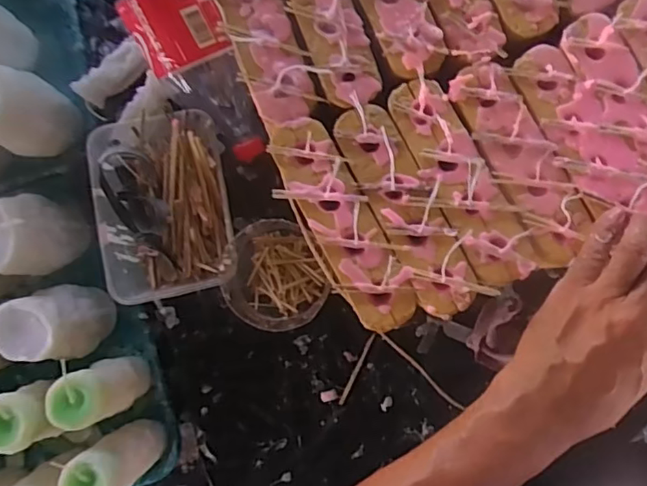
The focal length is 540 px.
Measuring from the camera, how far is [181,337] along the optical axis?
2.000 feet

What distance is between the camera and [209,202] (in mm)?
549

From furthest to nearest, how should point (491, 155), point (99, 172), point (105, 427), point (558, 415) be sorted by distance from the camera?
point (105, 427) → point (99, 172) → point (491, 155) → point (558, 415)

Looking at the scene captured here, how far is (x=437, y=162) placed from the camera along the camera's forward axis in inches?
15.15

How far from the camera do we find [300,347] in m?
0.60

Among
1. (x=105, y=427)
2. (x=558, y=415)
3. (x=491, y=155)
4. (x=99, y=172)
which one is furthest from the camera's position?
(x=105, y=427)

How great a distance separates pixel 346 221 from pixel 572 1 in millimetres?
237

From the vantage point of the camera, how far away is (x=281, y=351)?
1.962 feet

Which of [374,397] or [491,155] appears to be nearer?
[491,155]

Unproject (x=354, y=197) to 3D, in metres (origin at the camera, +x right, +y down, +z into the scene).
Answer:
(0.025, -0.033, 0.387)

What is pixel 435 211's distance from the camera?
38.3 centimetres

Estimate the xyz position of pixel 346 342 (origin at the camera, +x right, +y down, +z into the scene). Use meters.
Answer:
(0.029, 0.105, 0.590)

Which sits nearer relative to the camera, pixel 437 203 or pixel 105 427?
pixel 437 203

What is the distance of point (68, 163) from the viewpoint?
0.65 metres

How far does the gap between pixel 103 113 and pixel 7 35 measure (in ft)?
0.38

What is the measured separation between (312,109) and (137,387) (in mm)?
374

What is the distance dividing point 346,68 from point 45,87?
1.224ft

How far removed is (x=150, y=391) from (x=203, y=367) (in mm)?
87

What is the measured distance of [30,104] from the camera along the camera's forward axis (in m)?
0.58

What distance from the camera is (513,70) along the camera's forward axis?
1.250 feet

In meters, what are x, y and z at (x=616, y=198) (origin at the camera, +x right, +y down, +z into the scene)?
(0.214, -0.032, 0.366)

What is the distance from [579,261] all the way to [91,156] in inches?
17.43

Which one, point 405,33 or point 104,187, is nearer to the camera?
point 405,33
